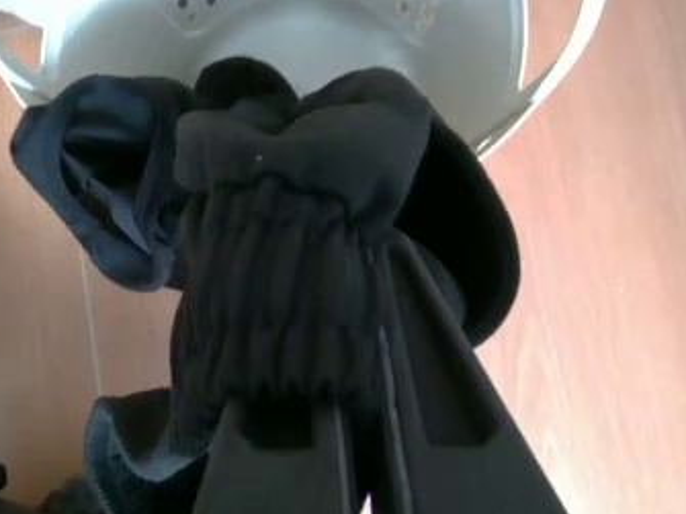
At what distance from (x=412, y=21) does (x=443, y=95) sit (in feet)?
0.378

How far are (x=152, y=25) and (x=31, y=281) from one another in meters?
0.367

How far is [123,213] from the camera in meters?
0.508

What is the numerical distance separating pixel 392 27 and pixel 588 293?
15.85 inches

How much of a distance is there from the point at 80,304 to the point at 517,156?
0.585m

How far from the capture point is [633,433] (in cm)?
80.9

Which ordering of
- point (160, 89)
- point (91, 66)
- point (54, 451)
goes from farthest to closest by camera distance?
1. point (54, 451)
2. point (91, 66)
3. point (160, 89)

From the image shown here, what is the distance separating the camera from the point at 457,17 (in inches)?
27.11

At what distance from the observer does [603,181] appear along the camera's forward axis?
33.43 inches

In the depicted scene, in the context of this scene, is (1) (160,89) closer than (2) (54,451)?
Yes

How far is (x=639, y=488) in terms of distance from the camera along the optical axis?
801 mm

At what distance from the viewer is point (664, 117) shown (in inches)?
33.83

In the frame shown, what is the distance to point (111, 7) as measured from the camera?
2.117 feet

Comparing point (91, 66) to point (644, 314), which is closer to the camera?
point (91, 66)

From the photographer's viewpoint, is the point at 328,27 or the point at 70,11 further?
the point at 328,27

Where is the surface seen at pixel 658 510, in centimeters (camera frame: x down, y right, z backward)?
(29.8, 36.9, -79.8)

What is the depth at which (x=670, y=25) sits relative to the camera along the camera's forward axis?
0.868 metres

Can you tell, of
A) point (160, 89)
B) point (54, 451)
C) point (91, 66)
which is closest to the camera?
point (160, 89)

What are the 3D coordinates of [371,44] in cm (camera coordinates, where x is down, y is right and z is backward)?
(-26.6, 3.5, -83.8)

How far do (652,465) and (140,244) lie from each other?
25.45 inches

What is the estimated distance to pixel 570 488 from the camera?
0.803 metres

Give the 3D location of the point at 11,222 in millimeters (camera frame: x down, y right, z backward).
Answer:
(-47, -440, -848)

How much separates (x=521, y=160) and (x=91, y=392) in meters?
0.616
